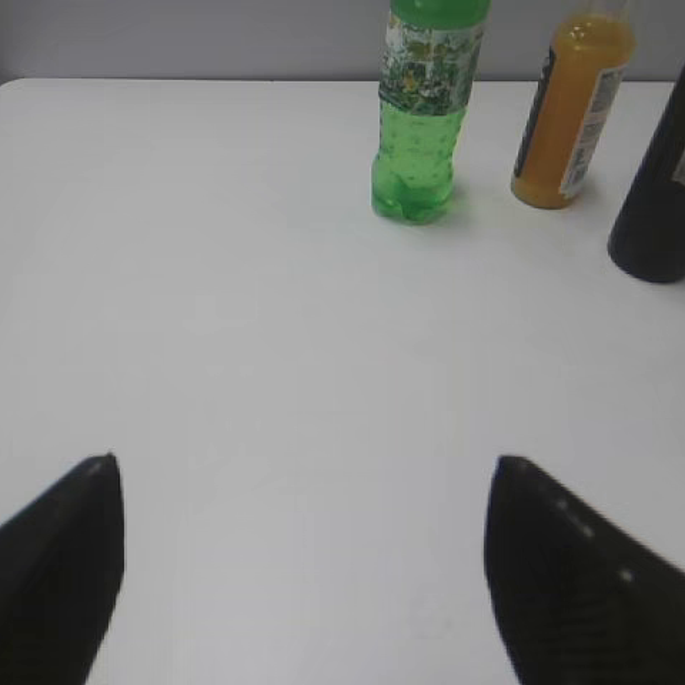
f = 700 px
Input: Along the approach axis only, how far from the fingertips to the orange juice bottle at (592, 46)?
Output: Around 0.349 metres
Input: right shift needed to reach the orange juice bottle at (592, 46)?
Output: Yes
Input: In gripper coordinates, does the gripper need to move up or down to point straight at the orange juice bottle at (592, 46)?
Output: Up
